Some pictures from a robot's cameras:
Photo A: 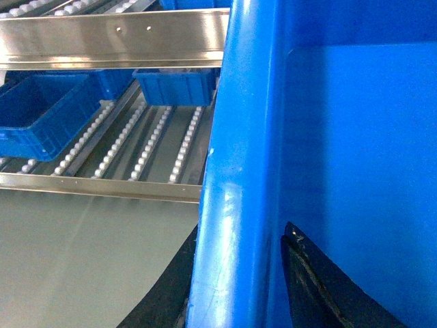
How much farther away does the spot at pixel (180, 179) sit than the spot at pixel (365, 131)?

81.3 centimetres

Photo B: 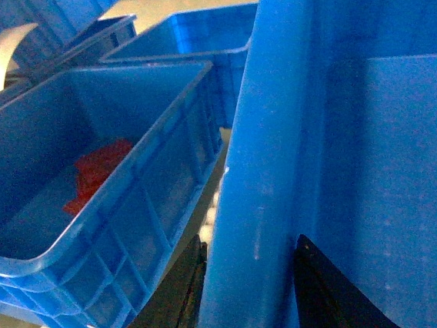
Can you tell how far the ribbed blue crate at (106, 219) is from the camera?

29.3 centimetres

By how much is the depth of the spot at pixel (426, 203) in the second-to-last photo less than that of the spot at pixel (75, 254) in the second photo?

3.5 centimetres

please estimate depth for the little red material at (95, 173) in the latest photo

53.8 centimetres

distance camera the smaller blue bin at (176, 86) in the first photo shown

120.2 centimetres

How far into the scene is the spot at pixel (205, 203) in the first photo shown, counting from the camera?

7.3 centimetres

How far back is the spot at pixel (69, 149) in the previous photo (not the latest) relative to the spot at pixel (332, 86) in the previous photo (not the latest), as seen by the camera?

89.5 centimetres

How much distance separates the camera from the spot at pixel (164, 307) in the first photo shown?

6.5 centimetres

